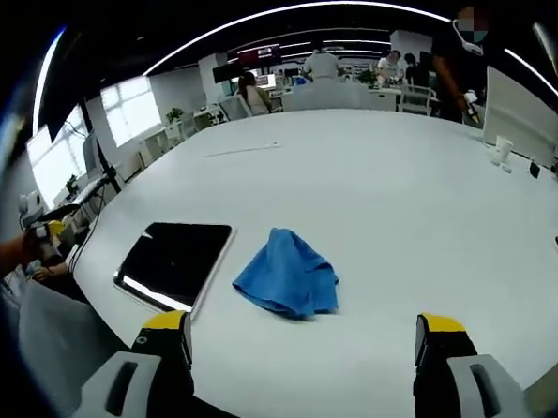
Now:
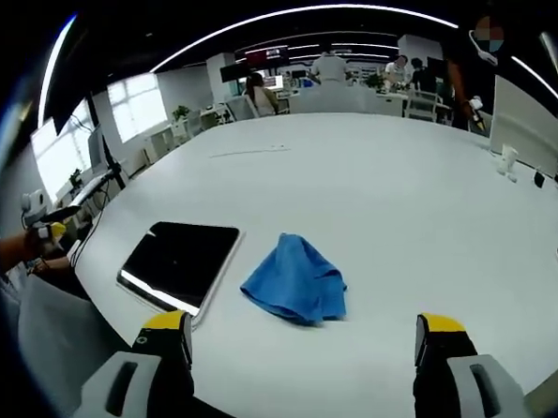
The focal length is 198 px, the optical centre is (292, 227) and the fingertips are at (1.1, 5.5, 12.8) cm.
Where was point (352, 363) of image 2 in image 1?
[345, 357]
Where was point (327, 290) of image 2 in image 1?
[318, 283]
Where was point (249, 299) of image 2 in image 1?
[242, 294]
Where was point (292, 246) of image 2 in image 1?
[282, 241]
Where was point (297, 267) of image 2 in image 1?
[287, 261]
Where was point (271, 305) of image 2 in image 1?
[263, 299]
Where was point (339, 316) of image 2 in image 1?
[330, 309]
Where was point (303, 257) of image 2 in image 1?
[293, 251]
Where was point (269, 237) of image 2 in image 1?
[261, 233]
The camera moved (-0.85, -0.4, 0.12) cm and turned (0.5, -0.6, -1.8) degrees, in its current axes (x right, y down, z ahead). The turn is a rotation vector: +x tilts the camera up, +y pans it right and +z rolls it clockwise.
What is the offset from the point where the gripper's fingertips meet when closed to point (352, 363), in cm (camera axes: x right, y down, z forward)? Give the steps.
Same point in image 1: (345, 357)
Lens distortion: too large to triangulate
Depth ≈ 13.9 cm
Right of the camera ≈ 5.2 cm
Down from the camera ≈ 12.0 cm
Offset = (right, down, depth) - fingertips = (5.2, 12.0, 13.9) - (1.1, 5.5, 12.8) = (4.1, 6.5, 1.1) cm
Would the fingertips close on that exact spot? no
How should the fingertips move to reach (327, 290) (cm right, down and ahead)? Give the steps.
Same point in image 1: (318, 283)
Lens distortion: small
With the camera's turn undone = (318, 283) rotated by (-0.5, 0.6, 1.8) degrees = (318, 286)
Parallax in x = 318 - 327 = -9 px, too small to triangulate
Depth ≈ 19.1 cm
Right of the camera ≈ 3.5 cm
Down from the camera ≈ 6.3 cm
Offset = (right, down, depth) - fingertips = (3.5, 6.3, 19.1) - (1.1, 5.5, 12.8) = (2.4, 0.8, 6.3) cm
Would the fingertips close on that exact spot? no
